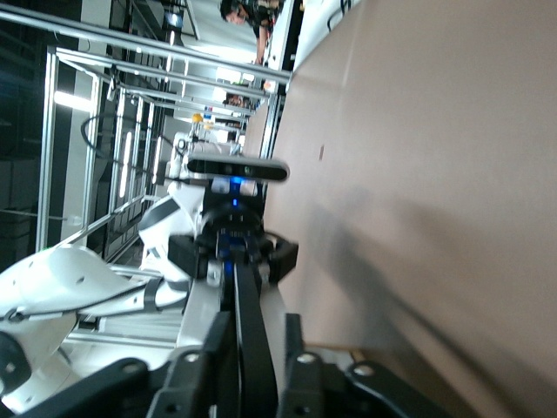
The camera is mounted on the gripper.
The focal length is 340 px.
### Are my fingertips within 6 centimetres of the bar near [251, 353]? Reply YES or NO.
YES

